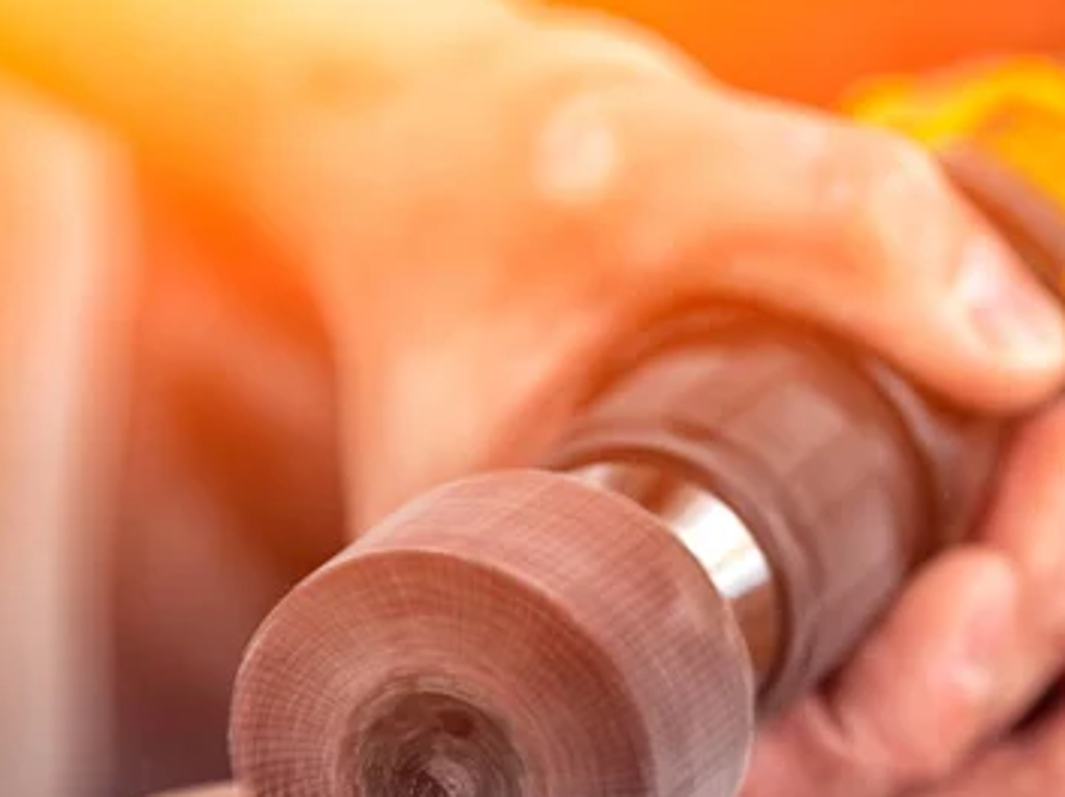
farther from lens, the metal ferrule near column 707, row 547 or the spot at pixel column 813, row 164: The spot at pixel column 813, row 164
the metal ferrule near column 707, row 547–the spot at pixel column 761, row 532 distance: 1.4 centimeters
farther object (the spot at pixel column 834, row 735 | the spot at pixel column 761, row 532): The spot at pixel column 834, row 735
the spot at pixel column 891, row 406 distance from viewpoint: 46.6 centimeters
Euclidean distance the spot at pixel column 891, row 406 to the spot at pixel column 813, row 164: 4.6 centimeters
